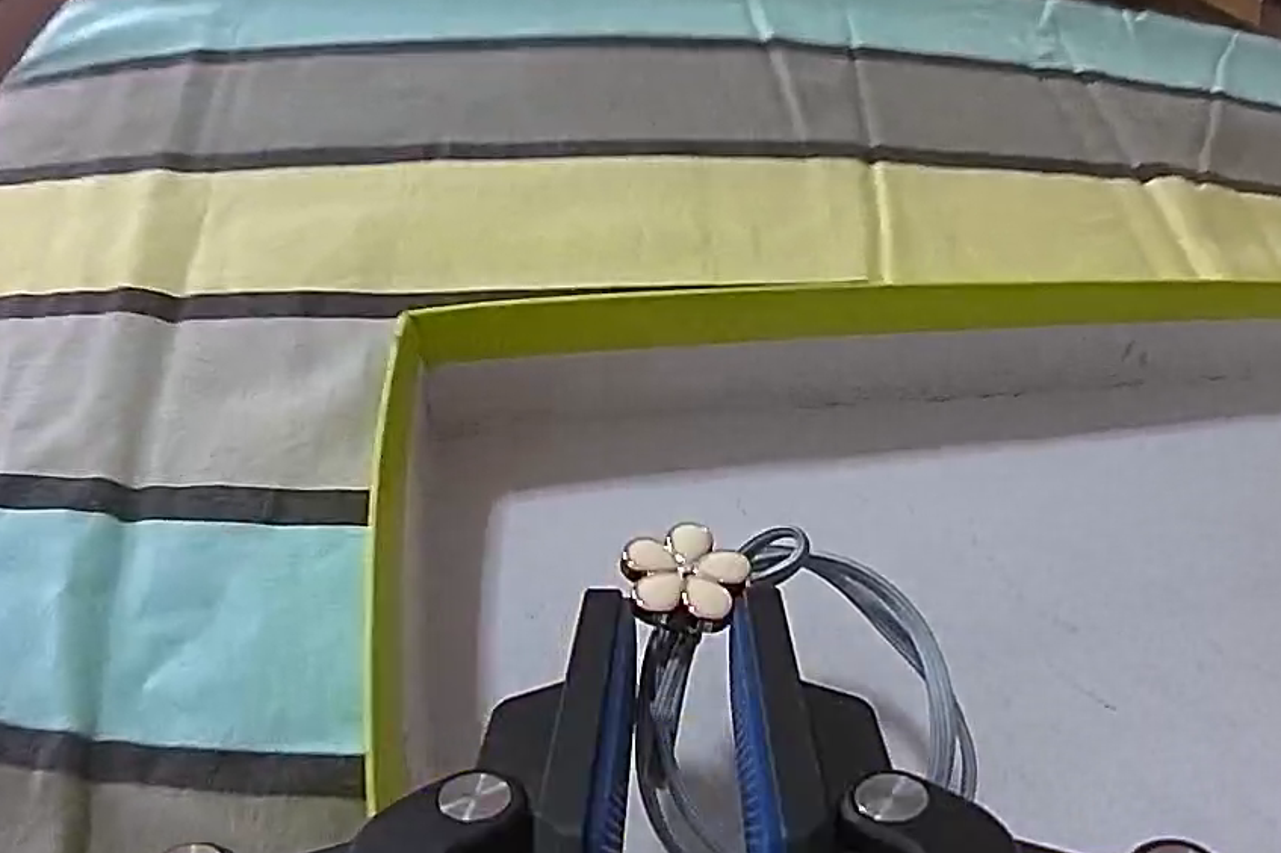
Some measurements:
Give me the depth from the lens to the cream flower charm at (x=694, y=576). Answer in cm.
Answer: 12.3 cm.
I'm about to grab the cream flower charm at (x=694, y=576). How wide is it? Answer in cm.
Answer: 1.7 cm.
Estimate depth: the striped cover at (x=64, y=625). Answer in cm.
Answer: 13.7 cm.
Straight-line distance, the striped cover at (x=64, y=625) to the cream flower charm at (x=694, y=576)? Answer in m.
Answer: 0.116 m.
